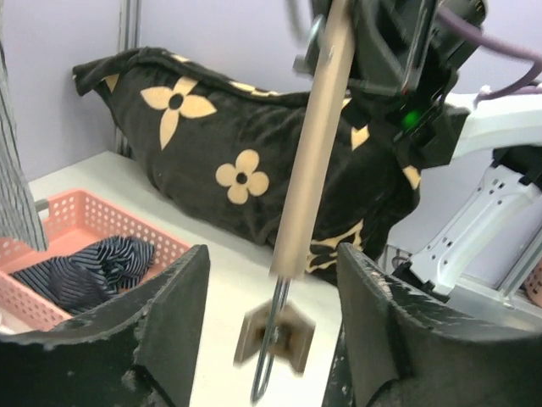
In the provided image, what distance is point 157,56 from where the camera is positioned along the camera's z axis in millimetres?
710

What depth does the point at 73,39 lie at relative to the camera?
758mm

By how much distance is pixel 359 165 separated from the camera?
622 millimetres

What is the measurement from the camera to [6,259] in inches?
22.49

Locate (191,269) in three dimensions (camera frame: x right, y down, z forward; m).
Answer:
(-0.026, 0.021, 0.119)

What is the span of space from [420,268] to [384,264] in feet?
0.940

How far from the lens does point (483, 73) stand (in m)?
0.670

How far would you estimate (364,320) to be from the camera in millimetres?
94

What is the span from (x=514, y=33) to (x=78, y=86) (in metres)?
0.844

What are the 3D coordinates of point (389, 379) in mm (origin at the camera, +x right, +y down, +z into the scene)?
(24, 35, 73)

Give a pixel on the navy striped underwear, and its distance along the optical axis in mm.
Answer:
(95,263), 494 mm

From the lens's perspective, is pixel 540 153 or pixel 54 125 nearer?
pixel 540 153

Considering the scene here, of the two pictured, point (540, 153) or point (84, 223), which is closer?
point (540, 153)

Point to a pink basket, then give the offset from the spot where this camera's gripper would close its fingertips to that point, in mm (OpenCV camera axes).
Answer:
(6,284), offset (-332, 82, 309)

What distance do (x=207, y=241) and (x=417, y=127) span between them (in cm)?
52.1

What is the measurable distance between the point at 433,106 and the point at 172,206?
2.066 feet

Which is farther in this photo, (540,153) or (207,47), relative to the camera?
(207,47)

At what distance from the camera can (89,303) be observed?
1.694 feet

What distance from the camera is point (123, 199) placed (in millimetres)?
800
